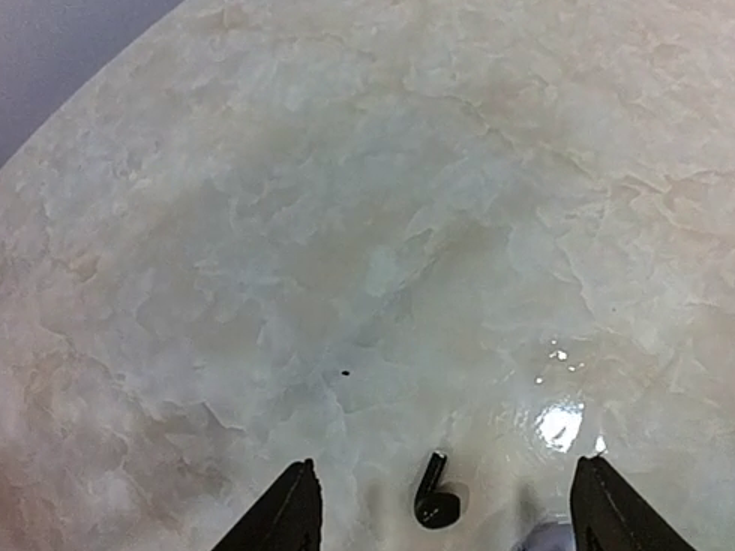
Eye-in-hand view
1. what's the forward distance to the small black earbud from the fingertips along the approach axis
1) 1 in
2) 2 in
2)
2. The small black earbud: lateral and vertical shift needed to align the TCP?
1) left 0 in, then down 4 in
2) left 0 in, then up 4 in
1)
